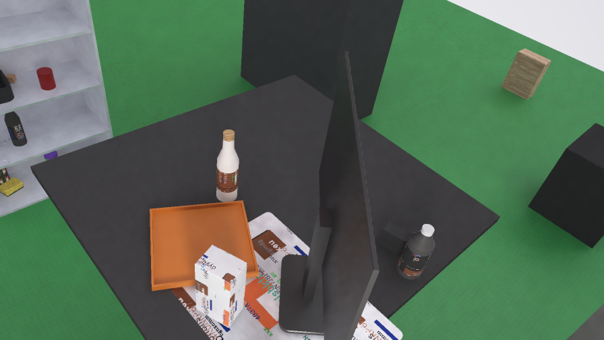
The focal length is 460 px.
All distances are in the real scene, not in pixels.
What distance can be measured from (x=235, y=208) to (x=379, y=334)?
51.8 cm

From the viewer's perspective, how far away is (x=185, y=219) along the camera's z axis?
1255 mm

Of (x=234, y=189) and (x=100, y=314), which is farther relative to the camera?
(x=100, y=314)

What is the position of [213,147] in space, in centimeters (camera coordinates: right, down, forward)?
(-29.1, -7.4, 150.3)

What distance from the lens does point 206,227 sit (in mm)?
1245

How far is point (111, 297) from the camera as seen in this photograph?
1.946 meters

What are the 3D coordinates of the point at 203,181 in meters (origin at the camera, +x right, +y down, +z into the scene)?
(-0.296, 0.034, 1.381)

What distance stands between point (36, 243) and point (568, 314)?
2.518 metres

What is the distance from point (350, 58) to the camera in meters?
2.681

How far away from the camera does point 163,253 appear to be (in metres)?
1.162

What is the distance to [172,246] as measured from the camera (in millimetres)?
1183

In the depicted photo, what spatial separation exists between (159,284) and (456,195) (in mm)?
945

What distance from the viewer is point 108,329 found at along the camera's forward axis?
1.842m

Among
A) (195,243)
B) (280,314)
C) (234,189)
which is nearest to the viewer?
(280,314)

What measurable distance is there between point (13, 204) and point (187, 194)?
1.401 m

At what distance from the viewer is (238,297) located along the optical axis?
101.6cm

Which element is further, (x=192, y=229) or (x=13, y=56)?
(x=13, y=56)

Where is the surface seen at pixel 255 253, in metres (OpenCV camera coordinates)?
(-0.123, 0.219, 1.205)

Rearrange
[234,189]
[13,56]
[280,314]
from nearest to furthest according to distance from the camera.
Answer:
[280,314]
[234,189]
[13,56]

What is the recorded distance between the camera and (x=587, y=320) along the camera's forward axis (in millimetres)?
1339

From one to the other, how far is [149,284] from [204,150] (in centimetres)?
51.5

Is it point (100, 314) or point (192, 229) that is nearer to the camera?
point (192, 229)

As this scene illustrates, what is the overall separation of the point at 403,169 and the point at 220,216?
64.4 centimetres
